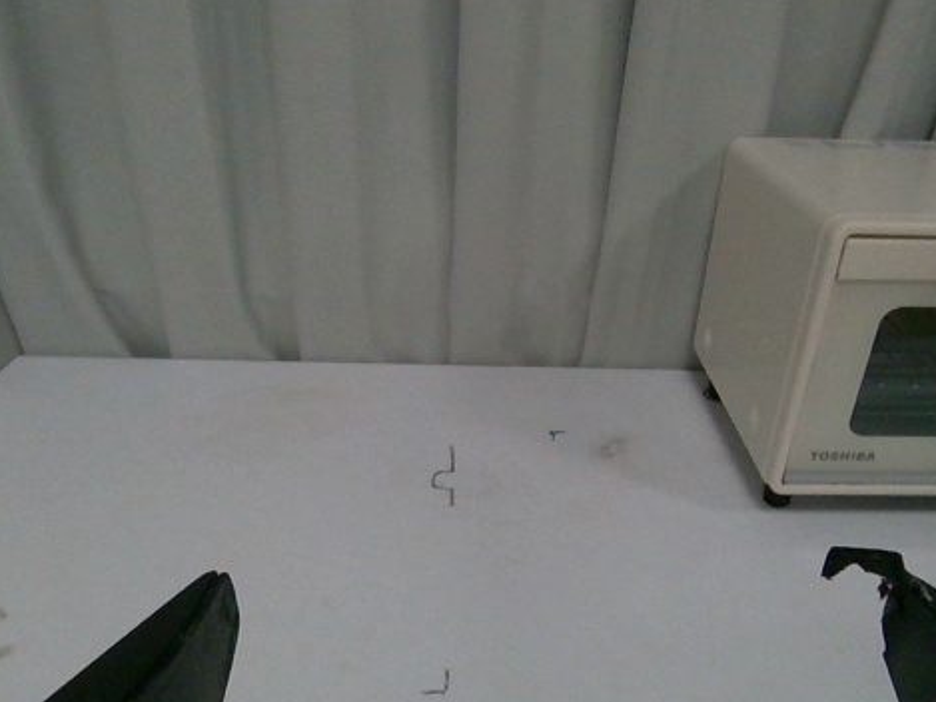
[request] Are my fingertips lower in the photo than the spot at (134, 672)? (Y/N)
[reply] N.
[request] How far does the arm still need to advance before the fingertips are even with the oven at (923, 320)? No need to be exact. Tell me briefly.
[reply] About 34 centimetres, forward only.
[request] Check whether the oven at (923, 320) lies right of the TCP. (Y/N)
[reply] Y
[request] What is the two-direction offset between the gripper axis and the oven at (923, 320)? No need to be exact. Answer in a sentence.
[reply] It's 25 centimetres to the right and 11 centimetres down.
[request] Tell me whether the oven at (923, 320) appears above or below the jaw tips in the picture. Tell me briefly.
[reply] In the picture, the oven at (923, 320) is above the jaw tips.
